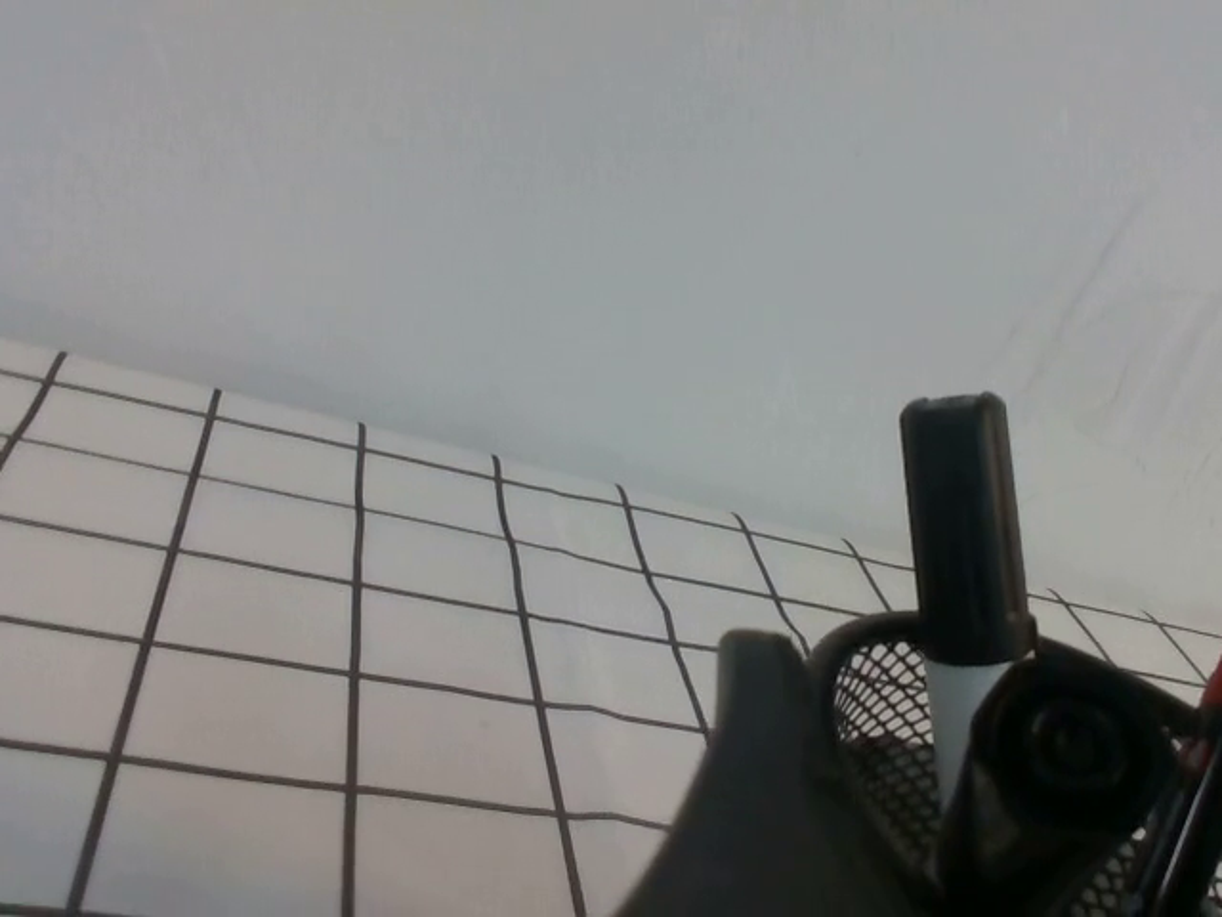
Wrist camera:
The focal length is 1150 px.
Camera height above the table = 177 mm
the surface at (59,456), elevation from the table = 0 mm
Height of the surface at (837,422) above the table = 51 mm
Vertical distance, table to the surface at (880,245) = 120 mm
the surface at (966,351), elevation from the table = 92 mm
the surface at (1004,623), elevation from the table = 112 mm
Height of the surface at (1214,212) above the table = 165 mm
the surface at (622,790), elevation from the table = 0 mm
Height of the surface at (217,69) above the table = 111 mm
